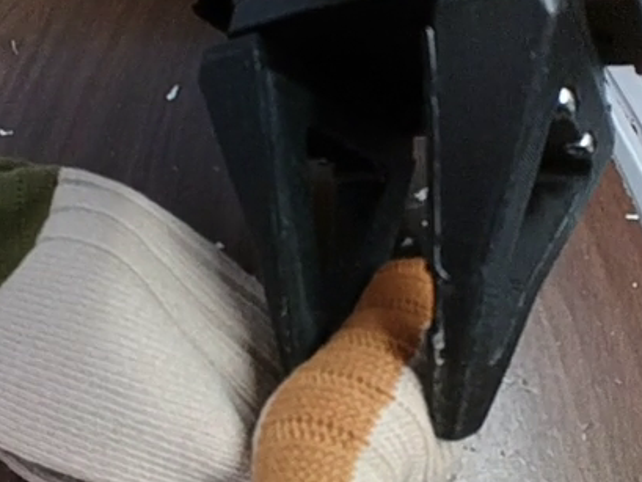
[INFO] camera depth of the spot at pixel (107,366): 9.5 cm
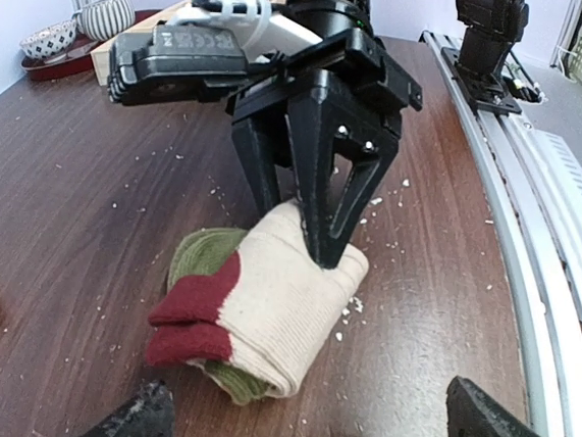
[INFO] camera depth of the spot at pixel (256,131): 17.7 cm
